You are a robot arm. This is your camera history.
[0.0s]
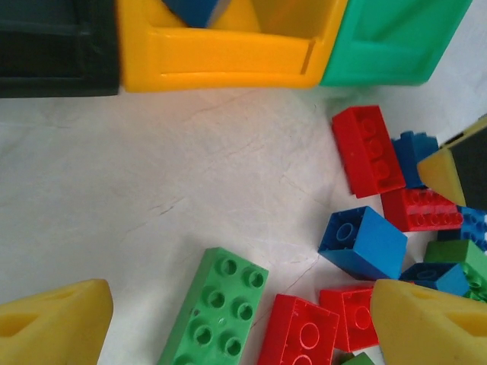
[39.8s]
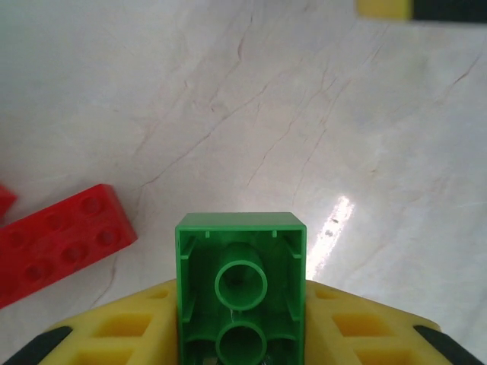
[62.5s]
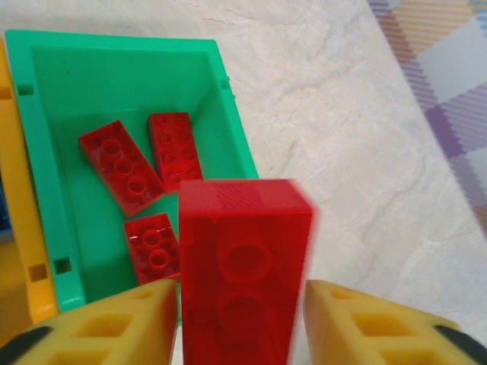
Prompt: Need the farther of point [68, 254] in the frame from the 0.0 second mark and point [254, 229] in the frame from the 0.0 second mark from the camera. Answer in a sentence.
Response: The farther one is point [254, 229] in the frame from the 0.0 second mark.

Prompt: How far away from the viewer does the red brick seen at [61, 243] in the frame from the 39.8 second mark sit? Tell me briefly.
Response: Depth: 13.1 cm.

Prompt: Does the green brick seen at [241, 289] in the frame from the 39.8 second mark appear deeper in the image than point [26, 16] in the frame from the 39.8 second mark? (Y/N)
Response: N

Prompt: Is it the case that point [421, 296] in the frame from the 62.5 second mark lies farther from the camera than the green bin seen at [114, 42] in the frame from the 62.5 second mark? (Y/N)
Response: Y

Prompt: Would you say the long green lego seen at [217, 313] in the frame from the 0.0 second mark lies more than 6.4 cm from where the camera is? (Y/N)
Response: Y

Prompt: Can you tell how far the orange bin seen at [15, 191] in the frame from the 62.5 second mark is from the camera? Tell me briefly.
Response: Around 13.6 cm.

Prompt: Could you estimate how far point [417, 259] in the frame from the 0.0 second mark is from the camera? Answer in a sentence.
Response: Point [417, 259] in the frame from the 0.0 second mark sits about 23.6 cm away.

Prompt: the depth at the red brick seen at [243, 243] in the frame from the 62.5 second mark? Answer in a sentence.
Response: The red brick seen at [243, 243] in the frame from the 62.5 second mark sits about 7.8 cm away.

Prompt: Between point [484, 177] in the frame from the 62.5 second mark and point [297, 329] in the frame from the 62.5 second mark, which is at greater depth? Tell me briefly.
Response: point [484, 177] in the frame from the 62.5 second mark

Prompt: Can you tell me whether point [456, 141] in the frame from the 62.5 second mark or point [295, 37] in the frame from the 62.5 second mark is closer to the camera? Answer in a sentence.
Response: Point [295, 37] in the frame from the 62.5 second mark is closer to the camera.

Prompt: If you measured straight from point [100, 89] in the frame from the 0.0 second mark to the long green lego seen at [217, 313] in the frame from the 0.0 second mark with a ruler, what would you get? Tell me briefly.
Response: About 11.5 cm apart.

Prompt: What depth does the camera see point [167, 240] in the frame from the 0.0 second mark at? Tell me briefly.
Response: 15.8 cm from the camera.

